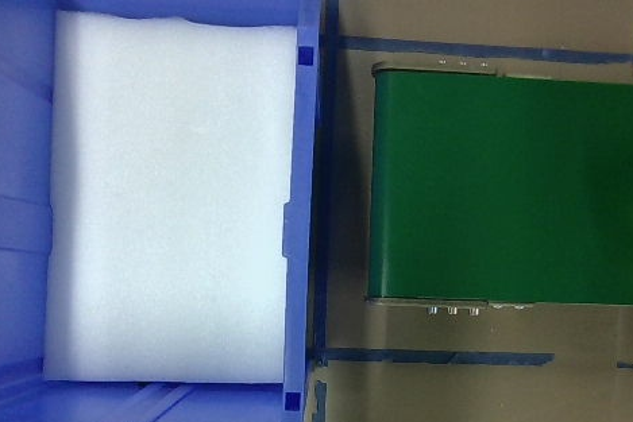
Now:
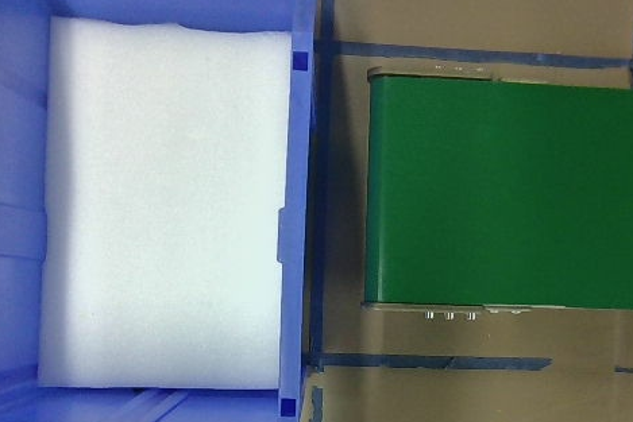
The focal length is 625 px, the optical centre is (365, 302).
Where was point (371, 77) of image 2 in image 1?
[376, 72]
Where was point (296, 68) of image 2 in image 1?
[301, 62]
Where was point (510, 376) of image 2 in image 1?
[513, 372]
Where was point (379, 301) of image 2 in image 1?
[383, 296]
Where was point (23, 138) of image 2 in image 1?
[29, 132]
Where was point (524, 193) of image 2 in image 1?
[528, 189]
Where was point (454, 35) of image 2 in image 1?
[458, 30]
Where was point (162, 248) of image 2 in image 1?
[167, 243]
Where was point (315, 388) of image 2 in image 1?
[318, 383]
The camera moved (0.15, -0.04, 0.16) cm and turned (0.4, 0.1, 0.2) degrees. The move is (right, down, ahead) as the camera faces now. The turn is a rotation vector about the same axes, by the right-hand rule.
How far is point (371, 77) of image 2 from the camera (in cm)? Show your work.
Match in image 1: (376, 72)
Lens distortion: small
With the camera's turn undone = (376, 72) rotated by (-0.4, -0.1, -0.2) degrees = (374, 77)
Parallax in x = 374 - 371 = 3 px, too small to triangulate
Depth by eye ≈ 41.4 cm
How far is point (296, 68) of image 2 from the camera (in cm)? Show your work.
Match in image 1: (301, 62)
Lens distortion: small
With the camera's turn undone = (301, 62) rotated by (-0.4, -0.1, -0.2) degrees = (299, 67)
Parallax in x = 299 - 296 = 3 px, too small to triangulate
Depth by eye ≈ 33.8 cm
